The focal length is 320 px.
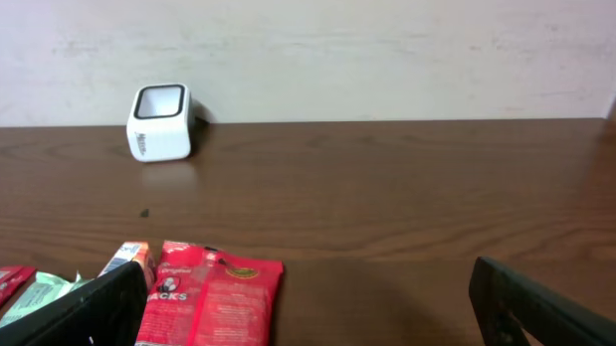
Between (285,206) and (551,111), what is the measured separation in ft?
1.782

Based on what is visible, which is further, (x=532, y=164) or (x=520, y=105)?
(x=520, y=105)

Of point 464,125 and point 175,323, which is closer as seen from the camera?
point 175,323

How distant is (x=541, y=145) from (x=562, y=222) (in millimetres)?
204

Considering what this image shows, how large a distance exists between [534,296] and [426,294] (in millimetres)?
229

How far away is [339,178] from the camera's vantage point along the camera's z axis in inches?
17.41

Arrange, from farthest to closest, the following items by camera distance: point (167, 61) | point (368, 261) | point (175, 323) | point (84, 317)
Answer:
point (167, 61) > point (368, 261) > point (175, 323) > point (84, 317)

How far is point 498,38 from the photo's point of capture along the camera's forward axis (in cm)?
53.4

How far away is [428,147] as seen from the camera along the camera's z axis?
1.687ft

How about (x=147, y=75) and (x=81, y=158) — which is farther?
(x=147, y=75)

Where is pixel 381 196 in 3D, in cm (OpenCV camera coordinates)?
(9.2, 2.9, 40.6)

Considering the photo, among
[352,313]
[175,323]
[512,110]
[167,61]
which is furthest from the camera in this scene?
[512,110]

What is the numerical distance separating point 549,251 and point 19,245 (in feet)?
1.815

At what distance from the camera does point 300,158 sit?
0.494 metres

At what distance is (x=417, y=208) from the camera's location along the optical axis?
1.264ft

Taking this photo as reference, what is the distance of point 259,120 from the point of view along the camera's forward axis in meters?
0.617

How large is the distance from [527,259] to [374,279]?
0.153 meters

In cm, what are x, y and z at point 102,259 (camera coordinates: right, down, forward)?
(-20.7, 8.8, 32.1)

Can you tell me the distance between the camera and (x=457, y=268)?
1.003 feet

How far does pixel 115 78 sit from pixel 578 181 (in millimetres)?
744

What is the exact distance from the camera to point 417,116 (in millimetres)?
607

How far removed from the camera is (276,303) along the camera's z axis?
0.907 ft

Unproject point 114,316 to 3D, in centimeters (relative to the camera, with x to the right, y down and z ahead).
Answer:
(-4.8, 3.6, 7.9)
